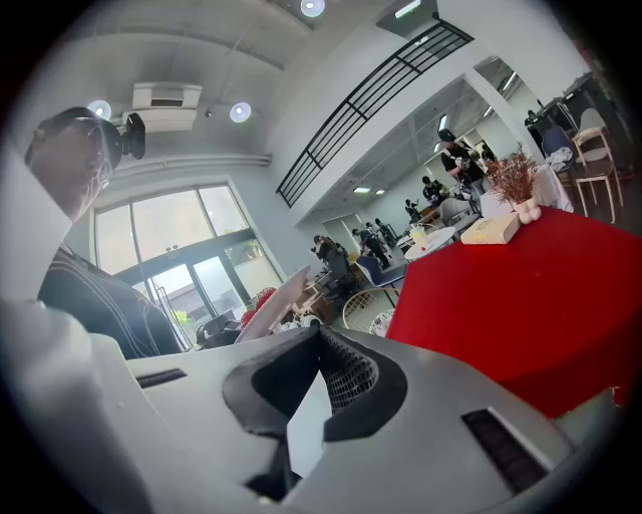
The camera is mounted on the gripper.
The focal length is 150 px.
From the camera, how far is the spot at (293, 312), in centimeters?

That's 287.9 cm.

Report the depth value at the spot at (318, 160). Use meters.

3.301 m, roughly.

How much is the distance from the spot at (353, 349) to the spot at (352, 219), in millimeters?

I'd say 5884 mm.

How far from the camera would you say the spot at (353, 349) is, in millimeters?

It's about 73 mm away.

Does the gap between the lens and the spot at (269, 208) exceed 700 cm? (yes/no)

No

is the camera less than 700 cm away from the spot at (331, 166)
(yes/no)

Yes

